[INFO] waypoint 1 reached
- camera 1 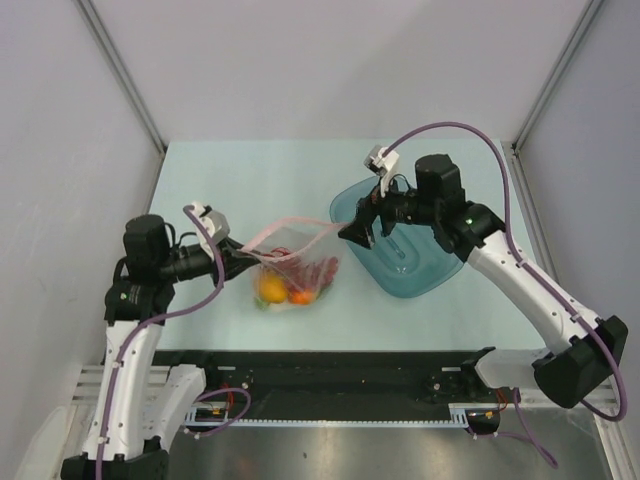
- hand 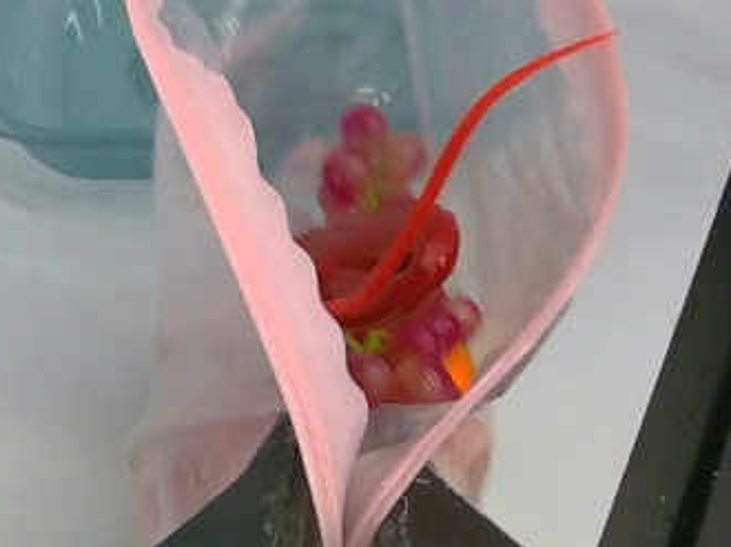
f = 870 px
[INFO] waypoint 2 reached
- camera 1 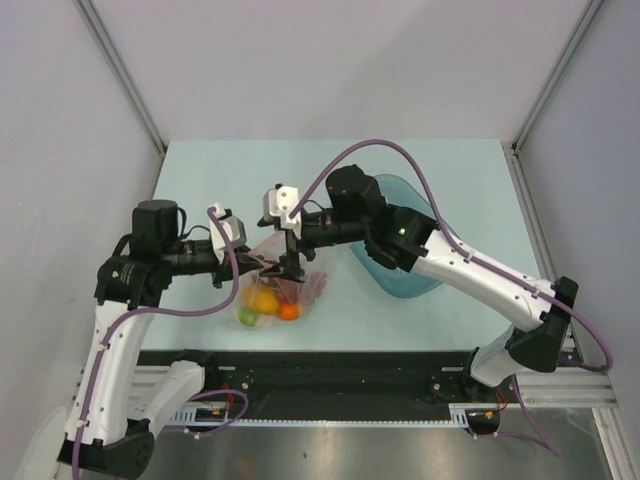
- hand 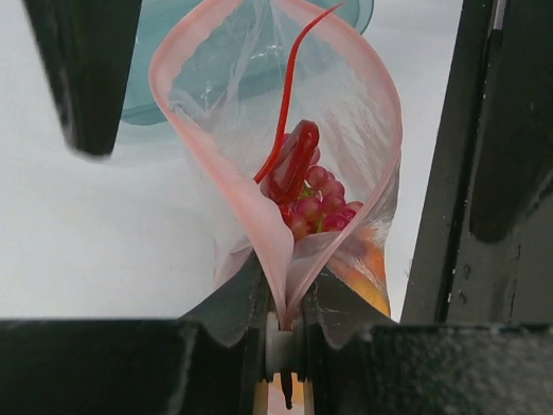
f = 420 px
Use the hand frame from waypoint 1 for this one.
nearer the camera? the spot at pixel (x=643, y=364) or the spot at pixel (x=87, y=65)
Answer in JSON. {"answer": "spot at pixel (x=643, y=364)"}
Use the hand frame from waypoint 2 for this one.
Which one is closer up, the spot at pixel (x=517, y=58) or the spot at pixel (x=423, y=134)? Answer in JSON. {"answer": "spot at pixel (x=517, y=58)"}
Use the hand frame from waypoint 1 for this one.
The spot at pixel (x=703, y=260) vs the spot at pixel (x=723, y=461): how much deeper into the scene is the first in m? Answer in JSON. {"answer_m": 0.070}
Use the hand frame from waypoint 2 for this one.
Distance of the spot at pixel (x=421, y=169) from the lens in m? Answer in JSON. {"answer_m": 0.458}
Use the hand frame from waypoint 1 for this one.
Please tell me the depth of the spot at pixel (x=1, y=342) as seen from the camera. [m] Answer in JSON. {"answer_m": 0.452}
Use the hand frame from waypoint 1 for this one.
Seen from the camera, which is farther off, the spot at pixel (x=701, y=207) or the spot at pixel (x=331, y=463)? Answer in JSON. {"answer": "spot at pixel (x=701, y=207)"}
